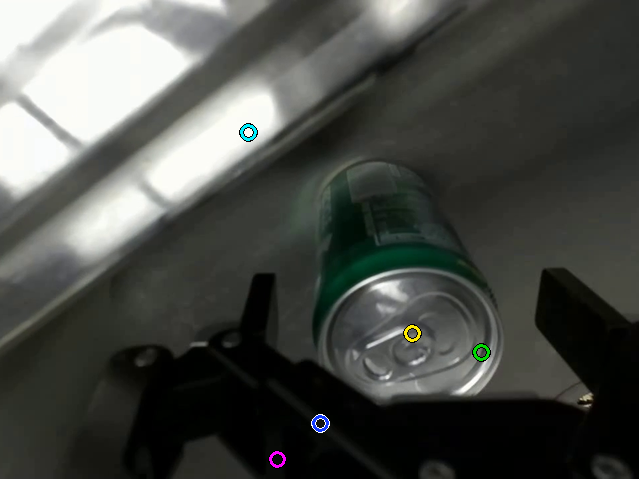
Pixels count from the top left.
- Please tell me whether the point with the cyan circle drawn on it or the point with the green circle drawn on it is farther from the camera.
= point with the green circle drawn on it
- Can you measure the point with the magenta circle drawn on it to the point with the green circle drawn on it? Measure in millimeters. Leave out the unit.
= 71
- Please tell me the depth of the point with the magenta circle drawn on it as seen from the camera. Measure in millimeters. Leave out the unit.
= 101
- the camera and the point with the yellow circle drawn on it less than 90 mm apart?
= nope
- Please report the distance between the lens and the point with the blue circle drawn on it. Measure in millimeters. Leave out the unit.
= 84
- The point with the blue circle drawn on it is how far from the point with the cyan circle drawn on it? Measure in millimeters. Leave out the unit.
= 58
